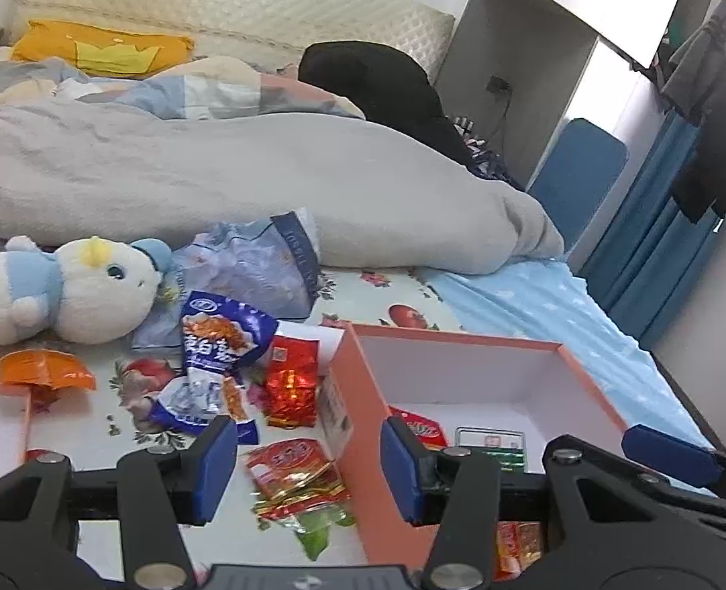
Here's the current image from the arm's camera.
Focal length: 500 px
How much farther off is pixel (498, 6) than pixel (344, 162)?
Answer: ~102.4 centimeters
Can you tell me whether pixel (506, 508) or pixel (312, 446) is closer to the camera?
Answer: Pixel (506, 508)
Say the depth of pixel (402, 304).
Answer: ~81.2 centimeters
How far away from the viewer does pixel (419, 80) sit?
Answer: ~131.8 centimeters
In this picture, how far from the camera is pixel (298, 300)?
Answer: ~60.7 centimeters
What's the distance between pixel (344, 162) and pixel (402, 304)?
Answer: ~32.4 centimeters
